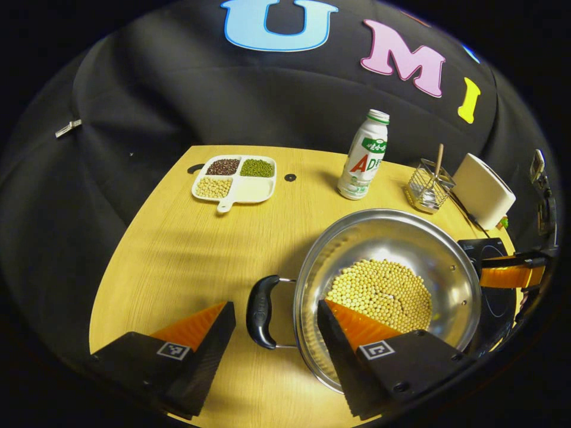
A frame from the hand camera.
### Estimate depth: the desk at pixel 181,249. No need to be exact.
10 inches

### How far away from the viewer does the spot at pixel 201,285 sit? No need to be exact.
9 inches

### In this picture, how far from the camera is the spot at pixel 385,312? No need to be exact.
8 inches

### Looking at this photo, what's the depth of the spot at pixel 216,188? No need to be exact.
13 inches

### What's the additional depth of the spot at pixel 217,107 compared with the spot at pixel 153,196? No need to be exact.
5 inches

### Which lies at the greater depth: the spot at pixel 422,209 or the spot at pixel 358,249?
The spot at pixel 422,209

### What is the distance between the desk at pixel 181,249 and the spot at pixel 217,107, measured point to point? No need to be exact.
18 inches

